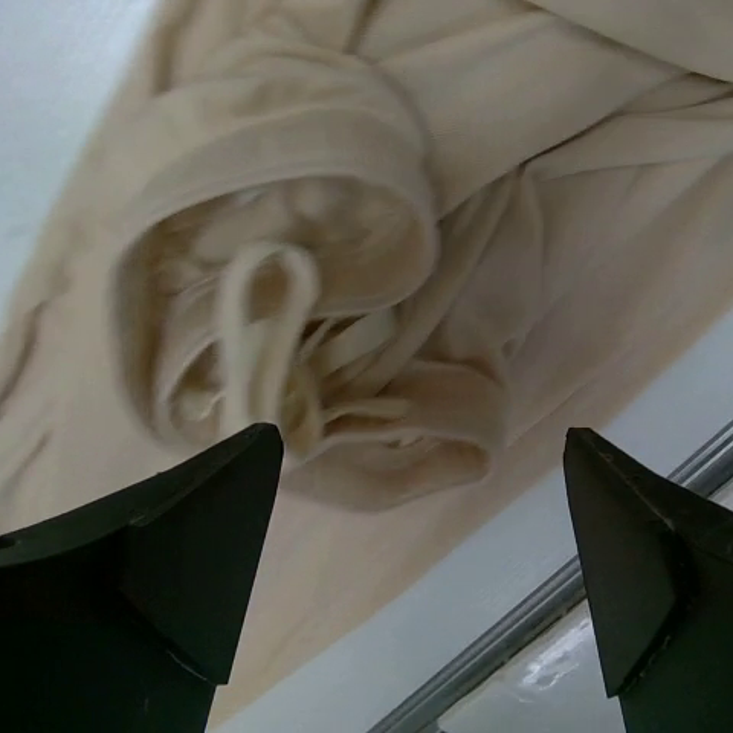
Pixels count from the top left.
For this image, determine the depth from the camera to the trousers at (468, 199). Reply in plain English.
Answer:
22.7 cm from the camera.
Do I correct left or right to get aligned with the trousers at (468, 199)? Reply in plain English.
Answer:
Easy: right.
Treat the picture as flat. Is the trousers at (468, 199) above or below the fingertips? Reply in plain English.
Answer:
The trousers at (468, 199) appears above the fingertips in the picture.
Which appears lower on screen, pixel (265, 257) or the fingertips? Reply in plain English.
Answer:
In the picture, the fingertips appear lower than pixel (265, 257).
